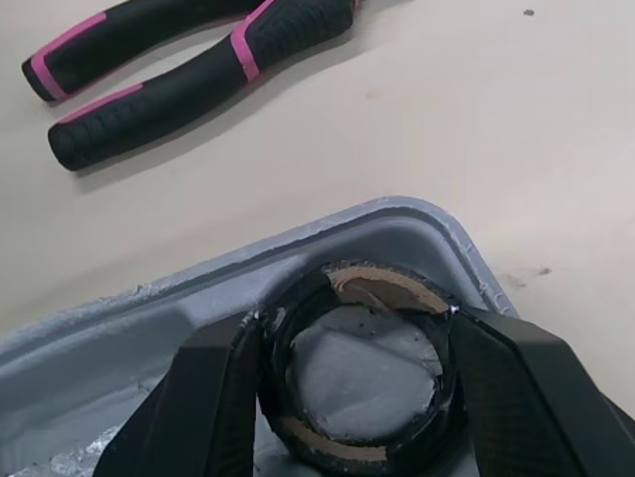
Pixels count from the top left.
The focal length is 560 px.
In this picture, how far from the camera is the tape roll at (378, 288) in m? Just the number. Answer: 0.11
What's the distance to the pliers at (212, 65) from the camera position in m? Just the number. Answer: 0.17
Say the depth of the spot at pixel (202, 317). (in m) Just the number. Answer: 0.12
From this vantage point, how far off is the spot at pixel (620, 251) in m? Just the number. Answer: 0.13
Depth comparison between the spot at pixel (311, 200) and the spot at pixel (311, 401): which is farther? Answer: spot at pixel (311, 200)
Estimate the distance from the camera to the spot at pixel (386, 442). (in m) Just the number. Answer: 0.10
